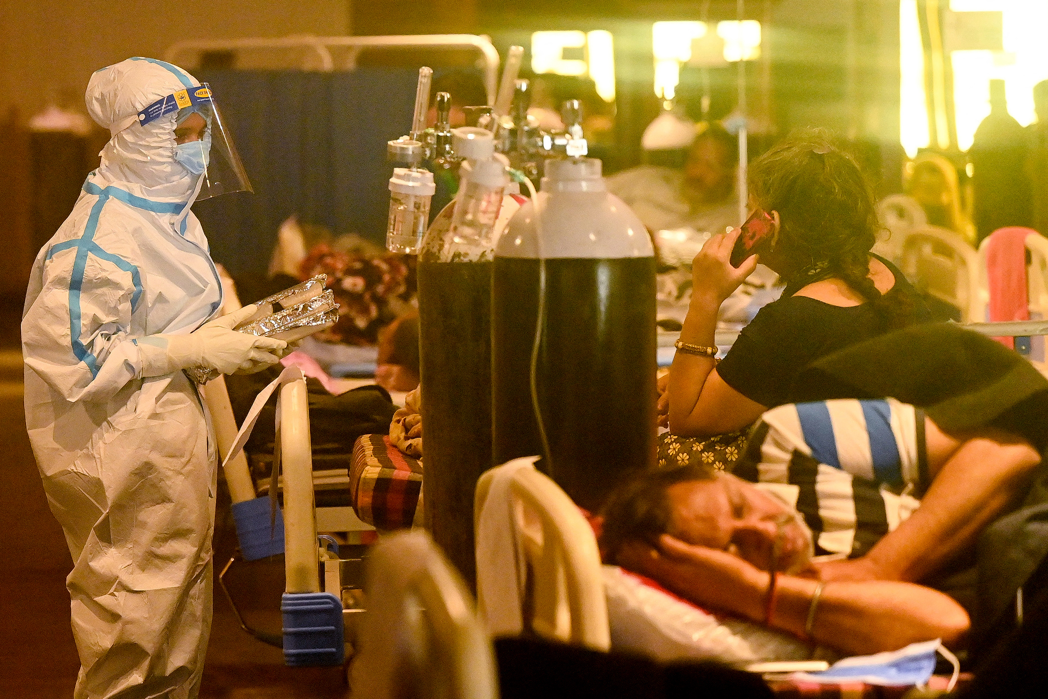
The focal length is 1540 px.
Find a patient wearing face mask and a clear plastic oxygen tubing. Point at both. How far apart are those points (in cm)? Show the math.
Patient wearing face mask: pixel (742, 560), depth: about 202.2 cm
Clear plastic oxygen tubing: pixel (538, 329), depth: about 210.1 cm
Difference across the image: about 40.4 cm
Depth difference = 210.1 - 202.2 = 7.9 cm
Distance = sqrt(difference across the image^2 + depth difference^2) = sqrt(40.4^2 + 7.9^2) = 41.2 cm
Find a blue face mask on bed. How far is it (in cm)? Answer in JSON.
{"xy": [888, 667], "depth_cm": 192.2}
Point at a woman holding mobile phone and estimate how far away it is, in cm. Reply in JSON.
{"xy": [810, 307], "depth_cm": 254.2}
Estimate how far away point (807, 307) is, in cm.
254.4
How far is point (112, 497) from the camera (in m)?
2.921
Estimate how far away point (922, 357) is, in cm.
221.1
